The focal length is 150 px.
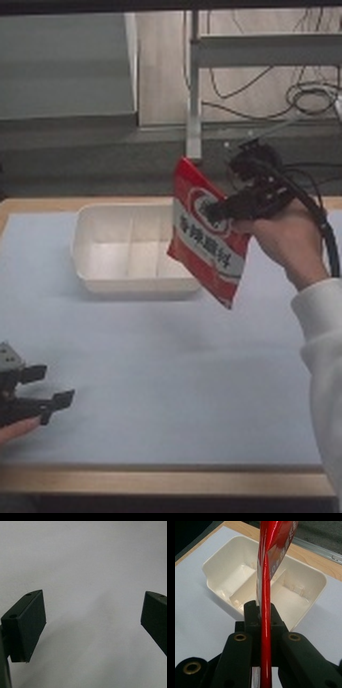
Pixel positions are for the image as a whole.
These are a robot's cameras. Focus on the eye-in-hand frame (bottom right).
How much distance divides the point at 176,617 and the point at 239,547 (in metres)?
0.245

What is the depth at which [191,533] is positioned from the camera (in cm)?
133.9

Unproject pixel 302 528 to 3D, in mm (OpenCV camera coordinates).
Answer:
(394, -688, 1396)

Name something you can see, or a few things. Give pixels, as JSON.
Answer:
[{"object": "packet", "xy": [270, 563]}]

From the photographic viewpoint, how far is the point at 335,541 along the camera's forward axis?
1287 millimetres

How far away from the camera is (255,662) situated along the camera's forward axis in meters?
0.081

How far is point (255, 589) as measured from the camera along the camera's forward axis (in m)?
0.384

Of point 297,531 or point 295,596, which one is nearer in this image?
point 295,596

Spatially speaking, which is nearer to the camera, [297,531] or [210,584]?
[210,584]

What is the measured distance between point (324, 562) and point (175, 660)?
455 millimetres

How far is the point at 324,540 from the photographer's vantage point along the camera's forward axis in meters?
1.302

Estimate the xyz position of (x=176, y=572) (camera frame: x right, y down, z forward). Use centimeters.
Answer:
(-25.6, -9.8, 44.6)

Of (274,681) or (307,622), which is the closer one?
(274,681)

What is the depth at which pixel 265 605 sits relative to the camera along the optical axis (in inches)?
3.25

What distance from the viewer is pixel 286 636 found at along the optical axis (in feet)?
0.242

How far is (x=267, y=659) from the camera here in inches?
2.85

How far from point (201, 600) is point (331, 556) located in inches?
45.44

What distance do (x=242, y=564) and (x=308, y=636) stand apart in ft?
0.830
